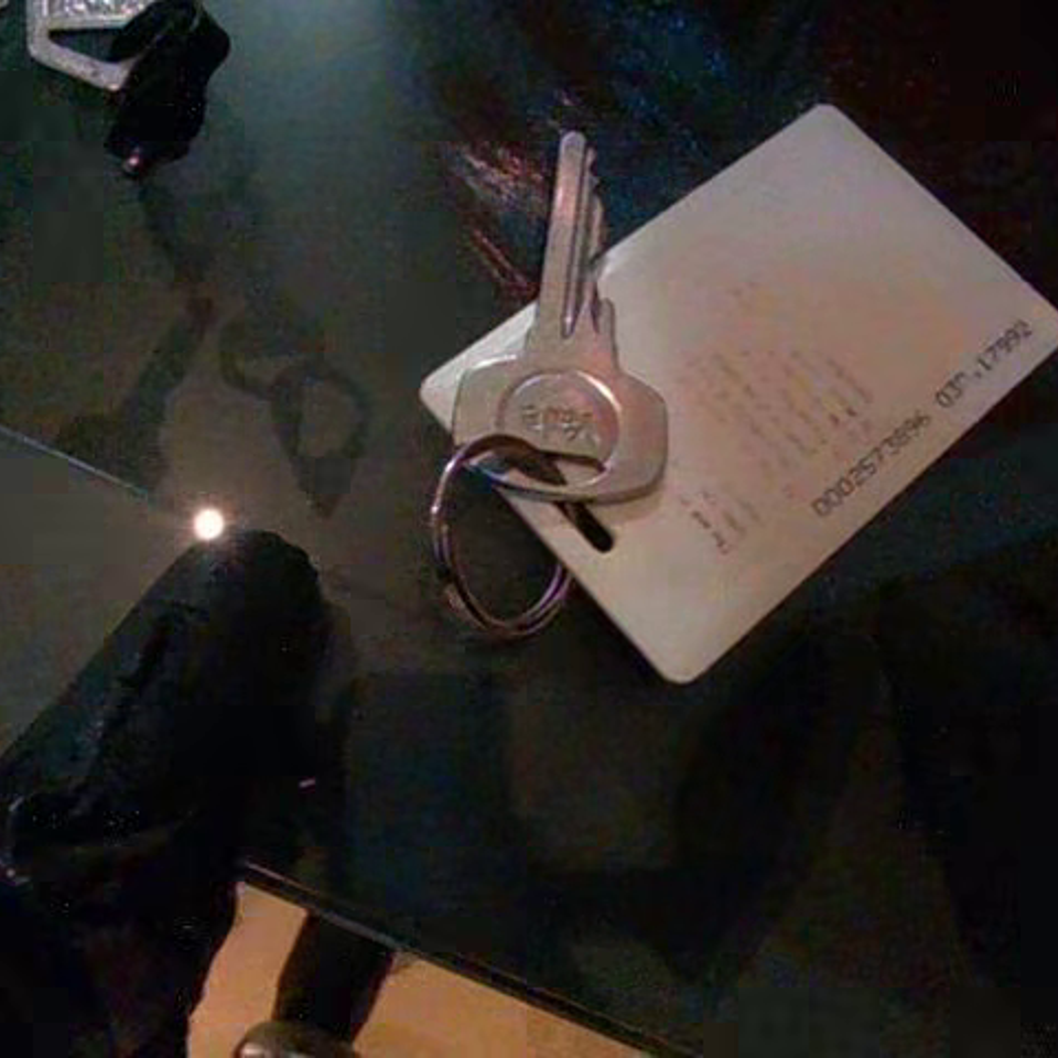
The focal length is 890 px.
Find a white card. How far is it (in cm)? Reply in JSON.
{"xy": [823, 329], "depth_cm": 12.4}
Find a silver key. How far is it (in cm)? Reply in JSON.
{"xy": [563, 395], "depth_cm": 11.2}
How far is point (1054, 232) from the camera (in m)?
0.136
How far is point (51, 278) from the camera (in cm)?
11.8
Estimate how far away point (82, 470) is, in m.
0.112
